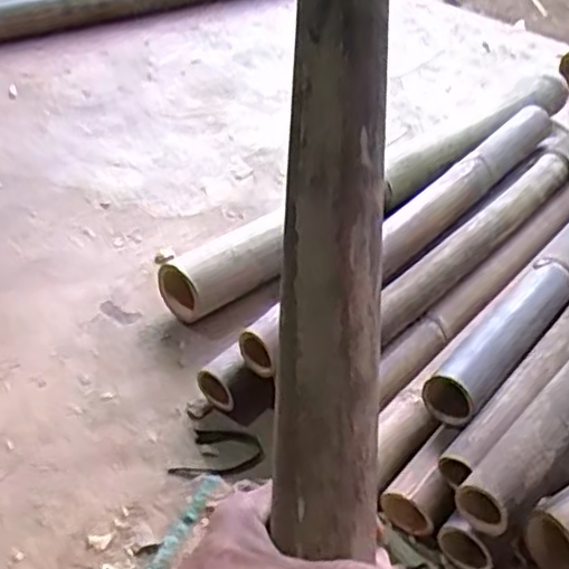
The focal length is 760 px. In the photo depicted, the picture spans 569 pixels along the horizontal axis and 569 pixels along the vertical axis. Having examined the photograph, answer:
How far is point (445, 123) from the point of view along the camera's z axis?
1.288 meters

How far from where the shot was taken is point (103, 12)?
1539 mm

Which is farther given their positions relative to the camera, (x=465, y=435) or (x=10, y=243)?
(x=10, y=243)

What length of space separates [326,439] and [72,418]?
48.9cm

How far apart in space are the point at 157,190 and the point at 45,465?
0.510 metres

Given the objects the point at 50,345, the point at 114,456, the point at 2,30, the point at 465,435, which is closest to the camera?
the point at 465,435

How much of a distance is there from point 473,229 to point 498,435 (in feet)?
1.111

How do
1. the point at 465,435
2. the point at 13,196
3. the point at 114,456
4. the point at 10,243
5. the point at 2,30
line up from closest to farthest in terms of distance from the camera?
the point at 465,435, the point at 114,456, the point at 10,243, the point at 13,196, the point at 2,30

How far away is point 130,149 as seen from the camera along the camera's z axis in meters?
1.199

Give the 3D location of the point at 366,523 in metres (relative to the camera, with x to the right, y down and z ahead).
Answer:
(0.040, 0.116, 0.361)

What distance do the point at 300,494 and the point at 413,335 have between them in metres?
0.480

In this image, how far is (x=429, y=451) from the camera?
706 millimetres

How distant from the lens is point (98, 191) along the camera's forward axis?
1132 millimetres

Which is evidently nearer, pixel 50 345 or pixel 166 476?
pixel 166 476

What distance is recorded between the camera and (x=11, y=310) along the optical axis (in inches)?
35.35

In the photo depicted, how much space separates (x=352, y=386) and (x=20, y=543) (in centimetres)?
44.3

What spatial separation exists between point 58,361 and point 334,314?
1.795ft

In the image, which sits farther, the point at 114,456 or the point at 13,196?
the point at 13,196

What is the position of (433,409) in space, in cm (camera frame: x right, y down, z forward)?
(14.1, 11.9, 71.1)

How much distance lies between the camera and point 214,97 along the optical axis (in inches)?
53.91

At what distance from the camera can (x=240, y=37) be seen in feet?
5.089

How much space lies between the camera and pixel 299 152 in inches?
15.57

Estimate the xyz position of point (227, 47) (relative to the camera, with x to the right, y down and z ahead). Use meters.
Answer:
(-0.111, -0.460, 1.518)
